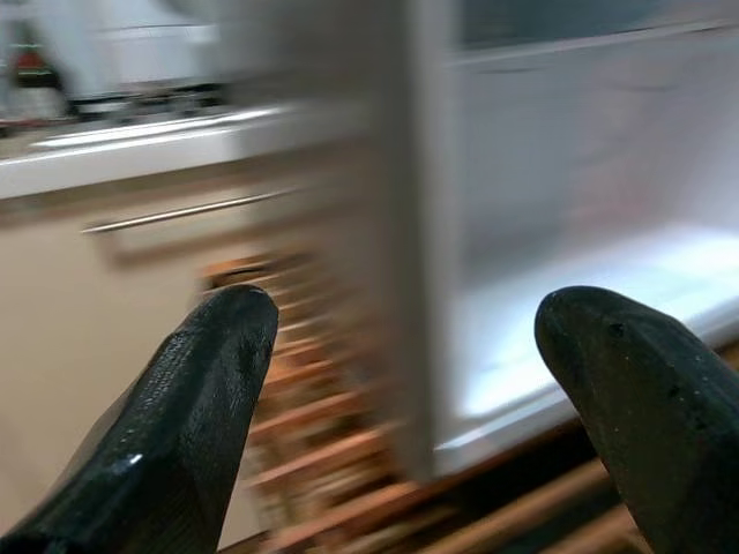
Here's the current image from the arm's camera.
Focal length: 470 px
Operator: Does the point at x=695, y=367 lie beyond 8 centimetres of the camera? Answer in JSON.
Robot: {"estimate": false}
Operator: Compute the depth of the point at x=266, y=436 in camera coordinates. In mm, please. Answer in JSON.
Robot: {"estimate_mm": 329}
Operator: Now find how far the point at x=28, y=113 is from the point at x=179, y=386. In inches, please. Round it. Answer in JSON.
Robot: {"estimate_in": 41}
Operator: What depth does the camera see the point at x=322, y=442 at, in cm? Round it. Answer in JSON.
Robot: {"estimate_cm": 33}
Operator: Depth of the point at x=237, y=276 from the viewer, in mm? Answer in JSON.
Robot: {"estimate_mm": 576}
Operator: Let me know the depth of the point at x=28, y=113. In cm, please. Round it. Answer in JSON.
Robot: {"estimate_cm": 86}
